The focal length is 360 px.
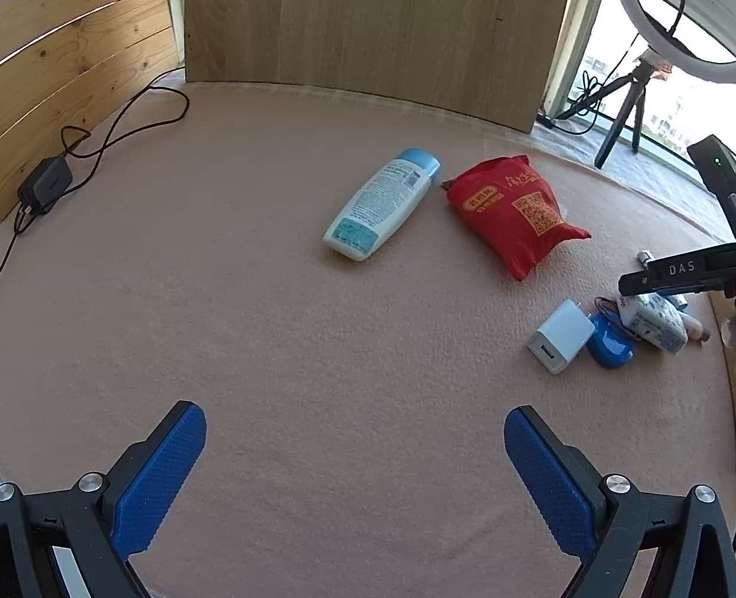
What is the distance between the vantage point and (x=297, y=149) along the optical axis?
1.183 feet

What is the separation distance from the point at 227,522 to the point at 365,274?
0.644 feet

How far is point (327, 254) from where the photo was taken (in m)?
0.280

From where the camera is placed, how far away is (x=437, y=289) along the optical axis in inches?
10.67

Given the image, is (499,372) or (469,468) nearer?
(469,468)

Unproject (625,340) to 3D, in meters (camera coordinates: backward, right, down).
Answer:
(-0.245, 0.215, 0.035)

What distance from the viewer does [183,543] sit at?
154 millimetres

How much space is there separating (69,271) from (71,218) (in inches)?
3.24

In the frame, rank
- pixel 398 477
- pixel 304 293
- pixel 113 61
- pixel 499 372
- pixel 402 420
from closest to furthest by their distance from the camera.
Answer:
1. pixel 398 477
2. pixel 402 420
3. pixel 499 372
4. pixel 304 293
5. pixel 113 61

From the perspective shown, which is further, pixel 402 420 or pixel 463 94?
pixel 463 94

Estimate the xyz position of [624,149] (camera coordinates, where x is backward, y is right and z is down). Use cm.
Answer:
(-49.7, 47.0, -27.0)

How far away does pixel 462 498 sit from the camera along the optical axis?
187 mm

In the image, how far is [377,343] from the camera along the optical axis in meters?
0.241

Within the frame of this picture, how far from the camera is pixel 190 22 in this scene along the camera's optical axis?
395 mm

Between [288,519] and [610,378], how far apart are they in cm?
25.6

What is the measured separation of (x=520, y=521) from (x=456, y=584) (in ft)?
0.182

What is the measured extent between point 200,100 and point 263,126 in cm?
14.9

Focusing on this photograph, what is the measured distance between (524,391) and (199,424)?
0.685 feet

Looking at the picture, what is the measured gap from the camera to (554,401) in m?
0.226

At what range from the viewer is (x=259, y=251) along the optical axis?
27.6cm

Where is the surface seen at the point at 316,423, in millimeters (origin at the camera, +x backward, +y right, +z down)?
(-207, -31, 75)

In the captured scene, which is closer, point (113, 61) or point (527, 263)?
point (527, 263)

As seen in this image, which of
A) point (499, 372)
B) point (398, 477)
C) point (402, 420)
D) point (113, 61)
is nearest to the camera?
point (398, 477)
